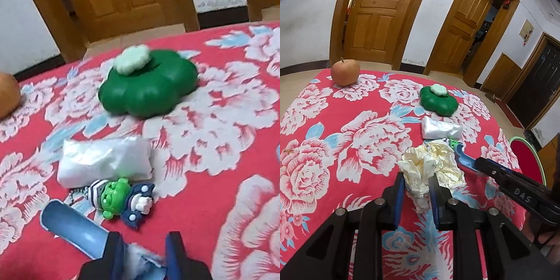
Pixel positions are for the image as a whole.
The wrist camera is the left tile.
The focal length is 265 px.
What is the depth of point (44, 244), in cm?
17.8
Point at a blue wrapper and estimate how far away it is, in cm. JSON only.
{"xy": [94, 240], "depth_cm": 13.4}
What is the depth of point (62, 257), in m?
0.167
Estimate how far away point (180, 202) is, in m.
0.166
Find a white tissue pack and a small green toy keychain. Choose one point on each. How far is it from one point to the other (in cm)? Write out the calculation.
White tissue pack: at (105, 160), depth ≈ 17.5 cm
Small green toy keychain: at (125, 199), depth ≈ 16.4 cm
Offset across the image ≈ 2.8 cm
Depth offset = 17.5 - 16.4 = 1.1 cm
Straight-line distance = sqrt(offset across the image^2 + depth offset^2) = sqrt(2.8^2 + 1.1^2) = 3.0 cm
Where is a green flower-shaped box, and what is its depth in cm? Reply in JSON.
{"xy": [148, 87], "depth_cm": 21.7}
